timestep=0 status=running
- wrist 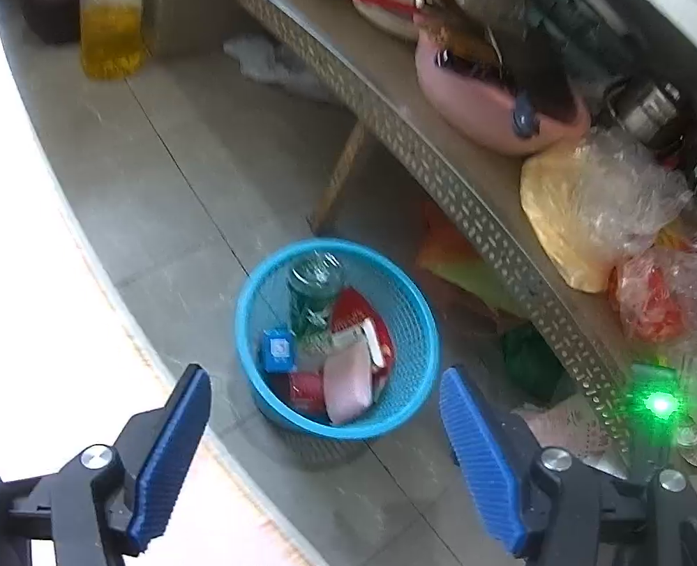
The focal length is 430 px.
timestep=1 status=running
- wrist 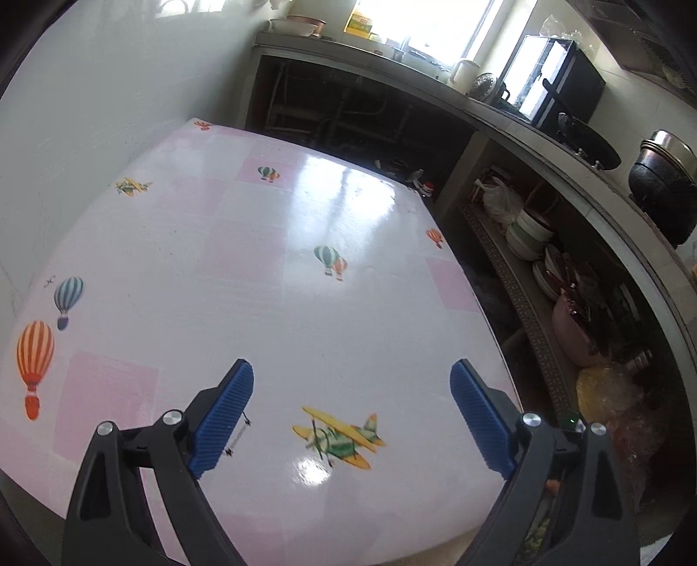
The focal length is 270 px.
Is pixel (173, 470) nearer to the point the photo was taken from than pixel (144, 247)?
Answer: yes
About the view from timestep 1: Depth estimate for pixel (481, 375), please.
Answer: about 272mm
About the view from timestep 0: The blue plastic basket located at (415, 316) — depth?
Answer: about 581mm
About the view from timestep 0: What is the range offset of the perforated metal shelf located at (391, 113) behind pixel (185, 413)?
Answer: about 425mm
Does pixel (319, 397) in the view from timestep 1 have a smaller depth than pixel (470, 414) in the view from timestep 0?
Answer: no
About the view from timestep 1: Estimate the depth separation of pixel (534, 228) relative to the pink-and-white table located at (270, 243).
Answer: about 447mm
